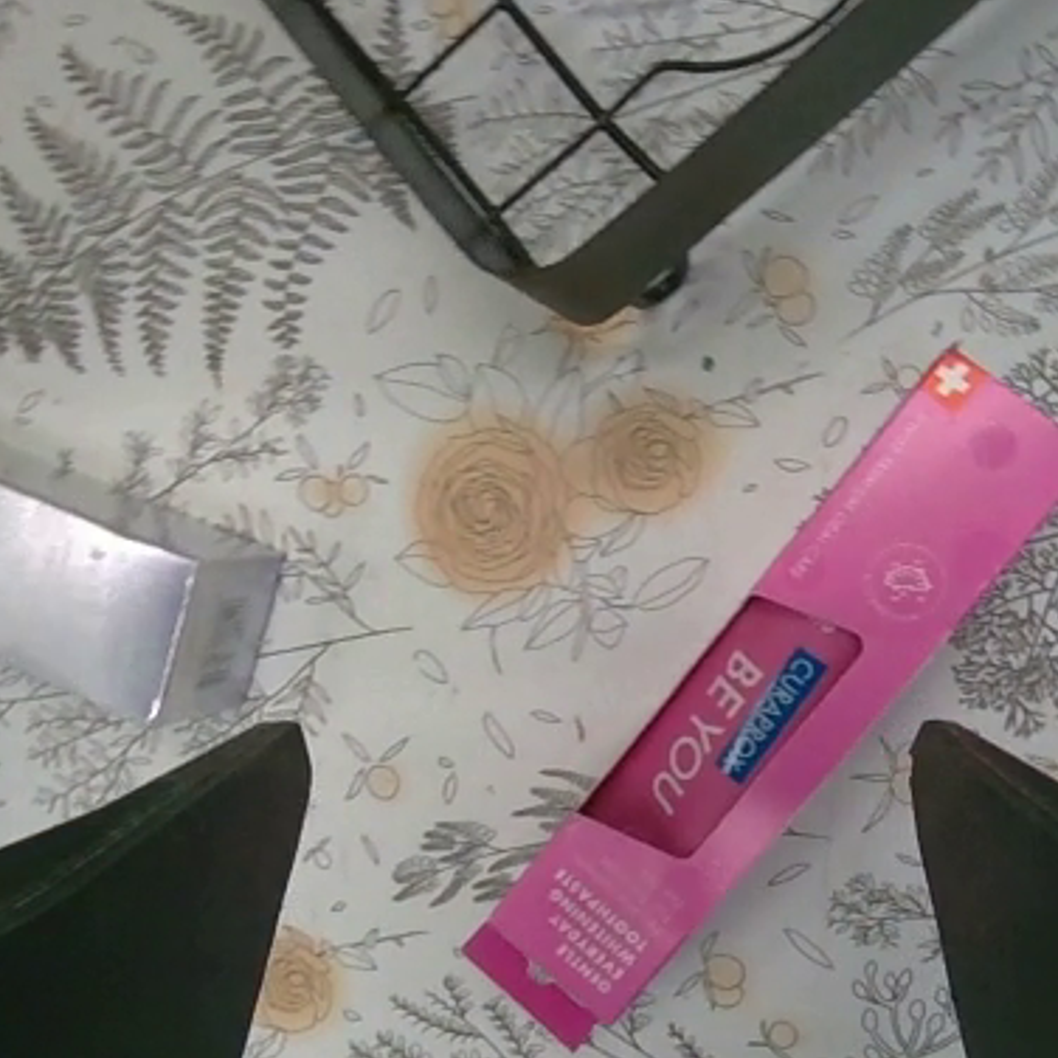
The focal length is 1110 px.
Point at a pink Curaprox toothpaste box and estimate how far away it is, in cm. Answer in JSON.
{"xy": [960, 476], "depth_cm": 21.6}
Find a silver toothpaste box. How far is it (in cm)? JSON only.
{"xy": [128, 603], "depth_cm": 25.9}
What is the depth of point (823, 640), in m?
0.228
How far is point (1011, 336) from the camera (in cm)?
24.3
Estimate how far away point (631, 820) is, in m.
0.249
